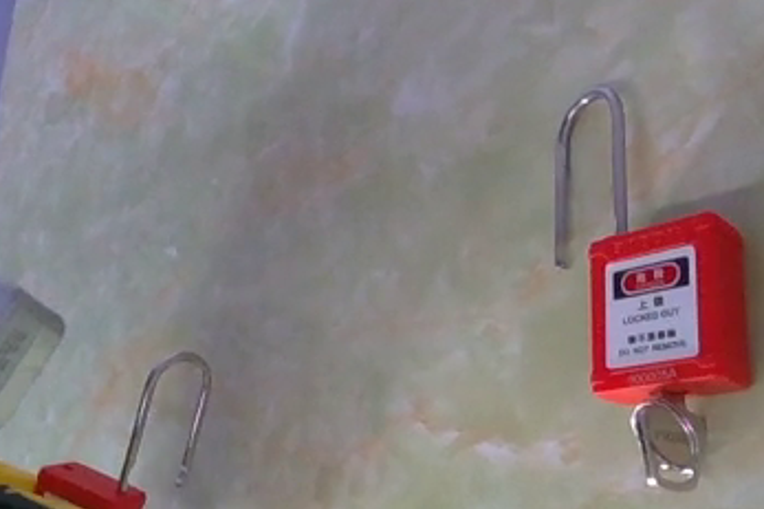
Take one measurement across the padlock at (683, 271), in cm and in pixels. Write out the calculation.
Real size ≈ 4.2 cm
Opposite edges: (591, 298), (743, 255)
Size in the image = √((743 − 591)² + (298 − 255)²) = 158 px
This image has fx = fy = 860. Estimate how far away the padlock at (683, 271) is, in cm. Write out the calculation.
Distance = focal length × real size ÷ size in the image = 860 × 4.2 ÷ 158 = 22.9 cm
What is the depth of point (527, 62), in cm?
30.2
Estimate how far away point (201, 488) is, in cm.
39.1
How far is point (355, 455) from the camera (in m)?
0.33
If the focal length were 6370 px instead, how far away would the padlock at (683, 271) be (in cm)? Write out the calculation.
Distance = focal length × real size ÷ size in the image = 6370 × 4.2 ÷ 158 = 169.3 cm
